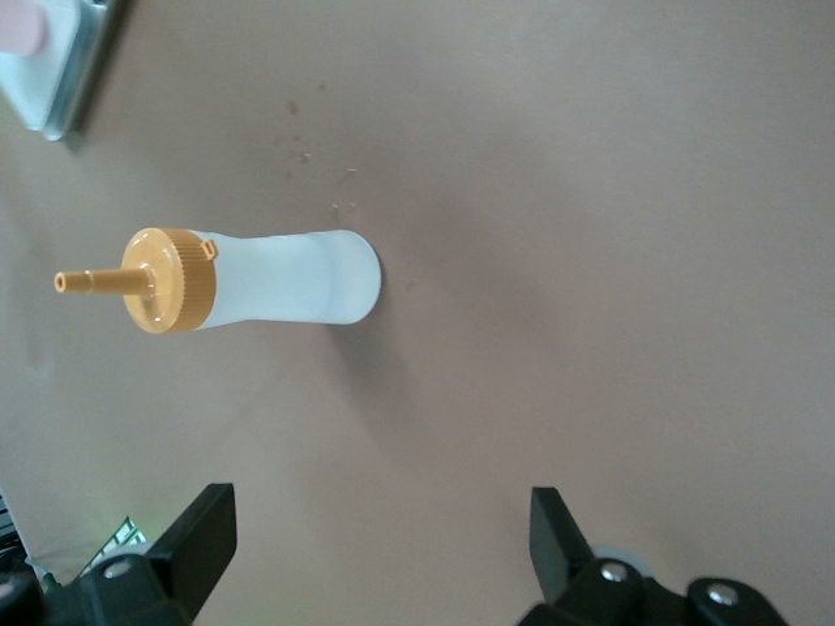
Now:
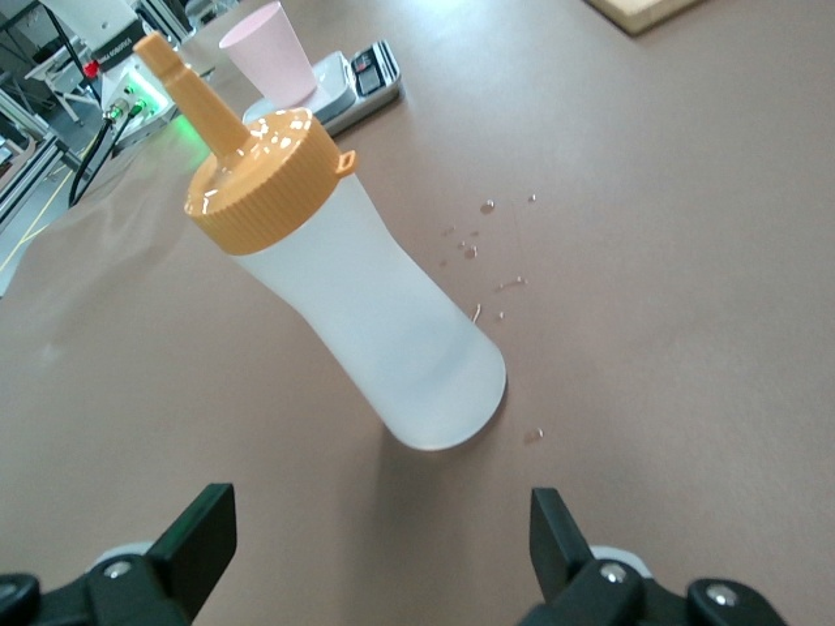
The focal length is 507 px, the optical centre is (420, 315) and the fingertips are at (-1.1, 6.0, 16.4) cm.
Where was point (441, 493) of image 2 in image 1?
[377, 341]
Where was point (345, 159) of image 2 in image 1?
[206, 247]
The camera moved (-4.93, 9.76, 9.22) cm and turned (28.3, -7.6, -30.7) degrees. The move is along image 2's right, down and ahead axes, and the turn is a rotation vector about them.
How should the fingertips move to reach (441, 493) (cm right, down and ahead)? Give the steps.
Same point in image 1: (377, 341)
Lens distortion: small
Without the rotation = (377, 341) rotated by (-28.3, 7.6, 30.7) degrees = (359, 595)
Disparity in y = 595 - 493 = 102 px
Pixels from centre = 595 - 315 = 280 px
Depth = (focal length * move down - pixels from centre * move ahead) / disparity = (507 * 9.76 - 280 * 9.22) / 102 = (4948.32 - 2581.6) / 102 = 2366.72 / 102 = 23.2 cm
Right of the camera = (x - centre x) * depth / focal length = (441 - 420) * 23.2 / 507 = 1.0 cm
Down from the camera = (y - centre y) * depth / focal length = (493 - 315) * 23.2 / 507 = 8.1 cm
Offset = (right, down, depth) - fingertips = (1.0, 8.1, 23.2) - (-1.1, 6.0, 16.4) = (2.1, 2.1, 6.8) cm
Is that point where the fingertips would close? no
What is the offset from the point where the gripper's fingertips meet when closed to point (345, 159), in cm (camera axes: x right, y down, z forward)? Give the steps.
Same point in image 1: (206, 247)
Lens distortion: small
Without the rotation = (206, 247) rotated by (-28.3, 7.6, 30.7) degrees = (275, 409)
Disparity in y = 409 - 159 = 250 px
Pixels from centre = 409 - 315 = 94 px
Depth = (focal length * move down - pixels from centre * move ahead) / disparity = (507 * 9.76 - 94 * 9.22) / 250 = (4948.32 - 866.68) / 250 = 4081.64 / 250 = 16.3 cm
Right of the camera = (x - centre x) * depth / focal length = (345 - 420) * 16.3 / 507 = -2.4 cm
Down from the camera = (y - centre y) * depth / focal length = (159 - 315) * 16.3 / 507 = -5.0 cm
Offset = (right, down, depth) - fingertips = (-2.4, -5.0, 16.3) - (-1.1, 6.0, 16.4) = (-1.3, -11.0, -0.1) cm
Is that point where the fingertips would close? no
